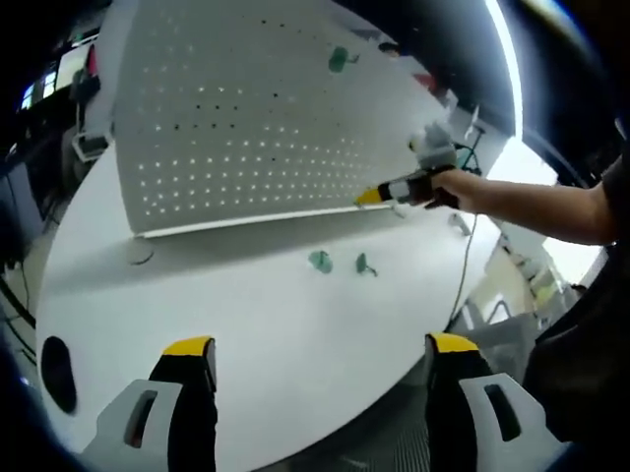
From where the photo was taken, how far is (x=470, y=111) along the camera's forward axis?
3.270m

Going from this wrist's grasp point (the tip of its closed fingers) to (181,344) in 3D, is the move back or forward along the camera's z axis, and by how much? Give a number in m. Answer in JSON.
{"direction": "back", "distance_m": 0.046}

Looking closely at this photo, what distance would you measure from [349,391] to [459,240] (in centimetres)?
73.1

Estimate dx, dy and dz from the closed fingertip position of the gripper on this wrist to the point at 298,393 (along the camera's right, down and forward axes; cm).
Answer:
(-1.9, 12.5, 6.7)

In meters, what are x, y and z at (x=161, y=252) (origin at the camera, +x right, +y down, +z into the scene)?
(-0.243, 0.019, 0.260)

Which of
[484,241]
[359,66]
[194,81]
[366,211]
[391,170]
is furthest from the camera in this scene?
[484,241]

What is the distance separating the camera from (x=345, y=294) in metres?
0.328

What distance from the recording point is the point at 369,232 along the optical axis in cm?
49.2

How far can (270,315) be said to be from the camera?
260mm

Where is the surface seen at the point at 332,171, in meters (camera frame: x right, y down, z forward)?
(0.029, -0.138, 0.405)

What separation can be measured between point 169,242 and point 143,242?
0.052m

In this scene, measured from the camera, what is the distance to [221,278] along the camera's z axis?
0.273m

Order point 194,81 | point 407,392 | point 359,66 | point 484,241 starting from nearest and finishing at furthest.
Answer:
point 194,81
point 407,392
point 359,66
point 484,241

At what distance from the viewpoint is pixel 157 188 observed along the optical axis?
0.227 m

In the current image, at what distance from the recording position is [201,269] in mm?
270

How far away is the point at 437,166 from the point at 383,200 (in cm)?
10.5

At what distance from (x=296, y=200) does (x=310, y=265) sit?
13.9 centimetres

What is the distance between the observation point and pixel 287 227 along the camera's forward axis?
1.332ft

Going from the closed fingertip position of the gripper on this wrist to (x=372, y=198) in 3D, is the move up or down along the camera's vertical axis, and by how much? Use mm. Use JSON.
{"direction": "up", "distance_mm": 120}

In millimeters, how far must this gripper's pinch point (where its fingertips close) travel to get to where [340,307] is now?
192

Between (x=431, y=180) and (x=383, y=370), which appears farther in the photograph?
(x=431, y=180)

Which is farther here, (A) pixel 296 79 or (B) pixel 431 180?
(B) pixel 431 180

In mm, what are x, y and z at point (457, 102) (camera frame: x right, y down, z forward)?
(3367, -3321, 3376)

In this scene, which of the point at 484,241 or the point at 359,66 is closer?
the point at 359,66

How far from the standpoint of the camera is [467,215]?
104.2 cm

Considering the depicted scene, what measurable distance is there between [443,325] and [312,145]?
422mm

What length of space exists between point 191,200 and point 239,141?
0.384 feet
